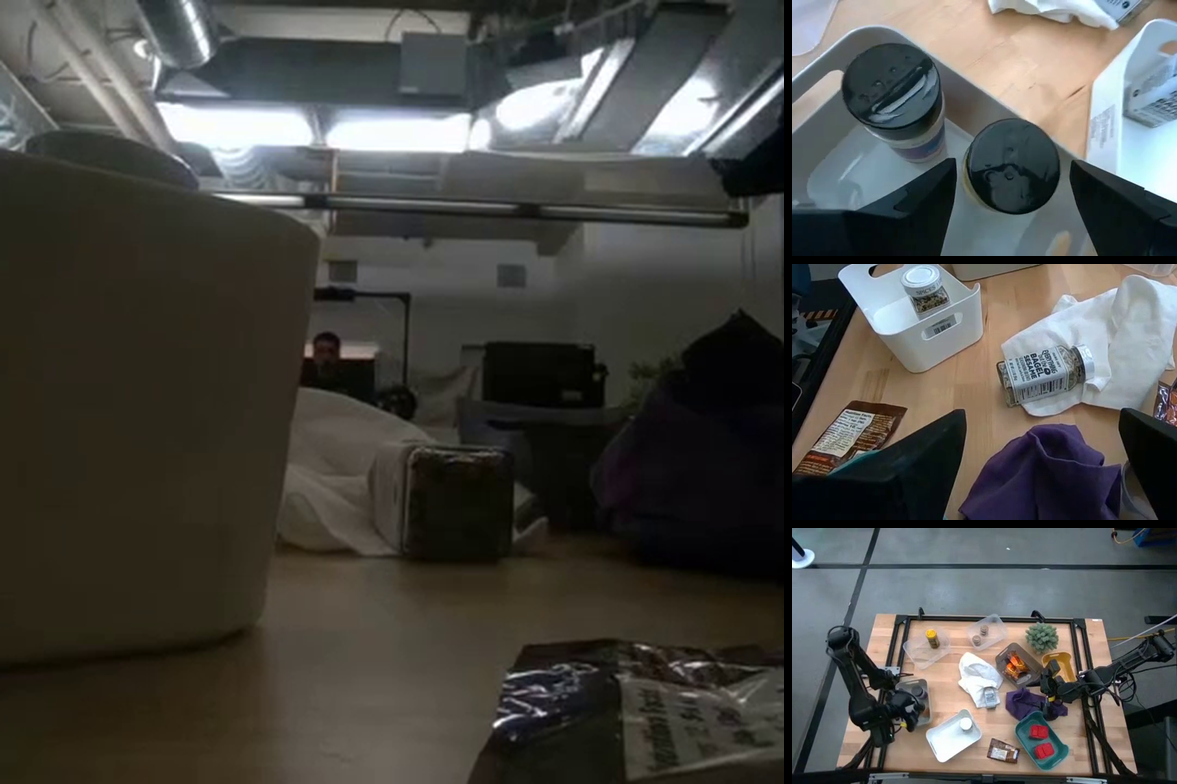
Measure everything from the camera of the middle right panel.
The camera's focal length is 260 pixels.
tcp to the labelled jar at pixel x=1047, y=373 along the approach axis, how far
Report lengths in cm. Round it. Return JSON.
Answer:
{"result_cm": 17}
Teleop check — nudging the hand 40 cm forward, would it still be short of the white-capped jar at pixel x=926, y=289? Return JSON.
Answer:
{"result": false}
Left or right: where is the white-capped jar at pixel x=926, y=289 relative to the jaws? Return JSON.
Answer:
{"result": "left"}
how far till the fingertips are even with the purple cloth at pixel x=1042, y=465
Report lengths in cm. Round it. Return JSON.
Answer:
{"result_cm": 7}
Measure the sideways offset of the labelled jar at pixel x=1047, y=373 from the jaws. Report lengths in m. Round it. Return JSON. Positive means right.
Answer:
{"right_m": 0.02}
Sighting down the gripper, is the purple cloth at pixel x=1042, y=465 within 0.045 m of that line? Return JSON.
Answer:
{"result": false}
